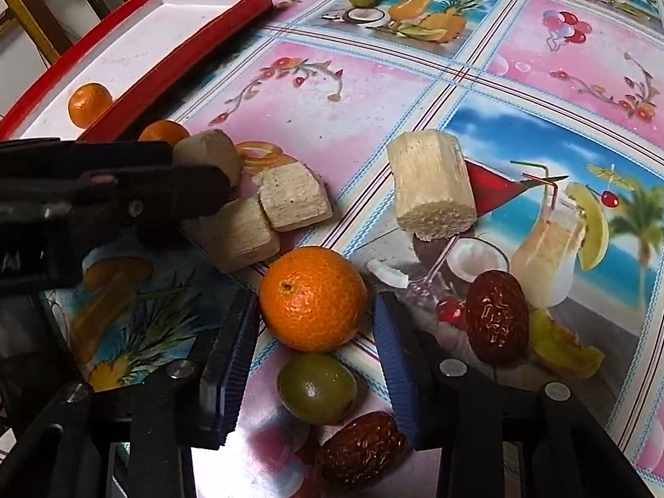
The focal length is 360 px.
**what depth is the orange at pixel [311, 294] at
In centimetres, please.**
About 10.7 cm

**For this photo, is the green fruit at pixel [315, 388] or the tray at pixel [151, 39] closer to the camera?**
The green fruit

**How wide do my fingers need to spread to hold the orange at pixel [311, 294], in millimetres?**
About 34 mm

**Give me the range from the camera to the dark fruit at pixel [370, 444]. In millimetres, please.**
About 90 mm

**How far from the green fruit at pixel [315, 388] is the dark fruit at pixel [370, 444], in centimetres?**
About 2.5 cm

